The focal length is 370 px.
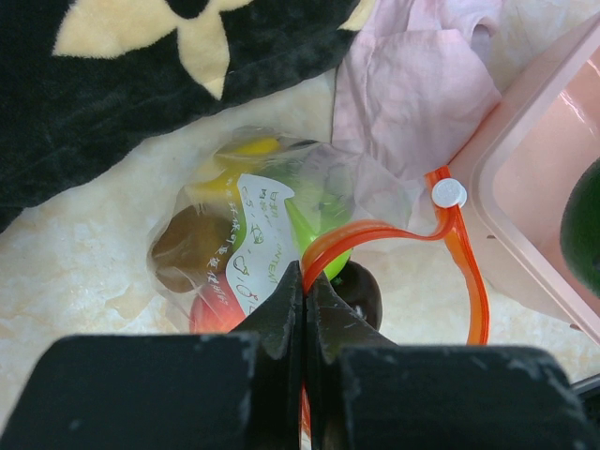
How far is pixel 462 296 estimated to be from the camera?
42.1 centimetres

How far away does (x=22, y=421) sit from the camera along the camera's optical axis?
0.030 meters

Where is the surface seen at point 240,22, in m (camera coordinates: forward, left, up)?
(0.256, 0.045, 0.143)

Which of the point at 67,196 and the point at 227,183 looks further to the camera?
the point at 67,196

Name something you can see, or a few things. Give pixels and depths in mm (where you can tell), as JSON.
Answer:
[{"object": "zipper", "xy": [375, 230]}, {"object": "zip-top bag", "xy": [254, 235], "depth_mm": 202}, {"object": "pale pink cloth", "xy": [412, 84], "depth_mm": 333}]

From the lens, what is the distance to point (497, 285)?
0.408 metres

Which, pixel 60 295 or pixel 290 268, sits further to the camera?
pixel 60 295

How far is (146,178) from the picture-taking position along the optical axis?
0.349m

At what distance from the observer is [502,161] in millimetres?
267

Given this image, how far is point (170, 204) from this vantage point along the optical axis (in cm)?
35.3

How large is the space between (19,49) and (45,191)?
0.120 meters

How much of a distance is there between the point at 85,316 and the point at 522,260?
37.9 centimetres

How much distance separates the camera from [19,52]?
194 millimetres

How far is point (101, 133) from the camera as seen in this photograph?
0.277 m

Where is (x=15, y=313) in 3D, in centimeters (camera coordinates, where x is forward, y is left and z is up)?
(32.6, 26.1, -7.9)

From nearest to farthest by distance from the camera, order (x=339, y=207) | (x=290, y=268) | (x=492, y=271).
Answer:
(x=290, y=268) → (x=339, y=207) → (x=492, y=271)

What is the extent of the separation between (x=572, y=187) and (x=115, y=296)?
531 mm

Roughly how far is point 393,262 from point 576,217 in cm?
26.0
